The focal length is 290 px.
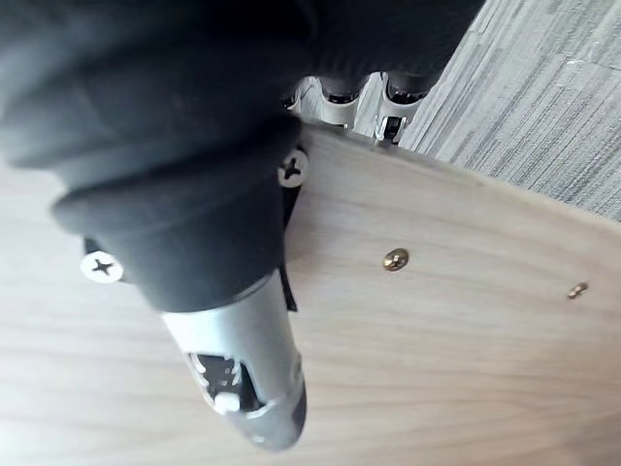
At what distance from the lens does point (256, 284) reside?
64 millimetres

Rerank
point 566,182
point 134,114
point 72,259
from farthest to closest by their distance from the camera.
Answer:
point 566,182 → point 72,259 → point 134,114

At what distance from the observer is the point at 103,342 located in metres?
0.113

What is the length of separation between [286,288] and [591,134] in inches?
34.93

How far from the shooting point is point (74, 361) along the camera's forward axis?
115mm

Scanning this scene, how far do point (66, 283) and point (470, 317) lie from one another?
0.560ft

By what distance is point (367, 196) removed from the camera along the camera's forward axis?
102mm

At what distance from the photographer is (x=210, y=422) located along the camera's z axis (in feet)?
0.494

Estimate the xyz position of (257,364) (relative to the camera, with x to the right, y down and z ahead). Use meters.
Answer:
(-0.011, 0.029, 0.070)

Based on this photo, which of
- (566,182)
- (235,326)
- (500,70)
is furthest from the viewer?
(500,70)

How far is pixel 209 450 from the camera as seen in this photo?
163mm

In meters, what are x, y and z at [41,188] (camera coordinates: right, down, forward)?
(-0.074, -0.016, 0.082)

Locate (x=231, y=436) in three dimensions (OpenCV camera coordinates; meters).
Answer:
(-0.039, 0.106, 0.161)

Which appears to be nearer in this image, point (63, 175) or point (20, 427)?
point (63, 175)

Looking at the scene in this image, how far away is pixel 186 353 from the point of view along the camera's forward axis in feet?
0.229

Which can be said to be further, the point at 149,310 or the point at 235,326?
the point at 149,310

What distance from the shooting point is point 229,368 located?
0.068 meters

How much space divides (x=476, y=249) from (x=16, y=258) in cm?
16.5

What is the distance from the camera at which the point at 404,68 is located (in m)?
0.065

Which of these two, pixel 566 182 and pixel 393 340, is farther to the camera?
pixel 566 182

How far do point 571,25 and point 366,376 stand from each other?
3.354 ft

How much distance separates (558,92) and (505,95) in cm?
14.9

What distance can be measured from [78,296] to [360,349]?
0.118 m
